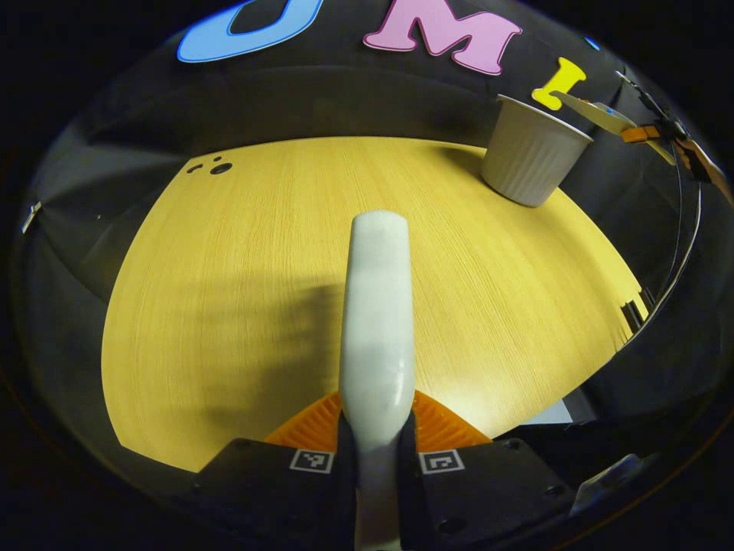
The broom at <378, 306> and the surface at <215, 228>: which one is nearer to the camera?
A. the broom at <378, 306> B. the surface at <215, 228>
A
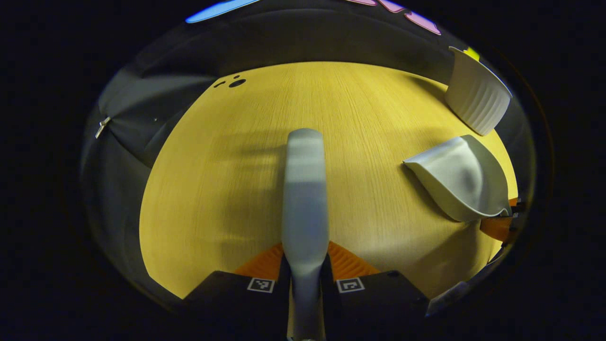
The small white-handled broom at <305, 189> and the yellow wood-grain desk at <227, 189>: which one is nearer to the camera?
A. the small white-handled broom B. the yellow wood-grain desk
A
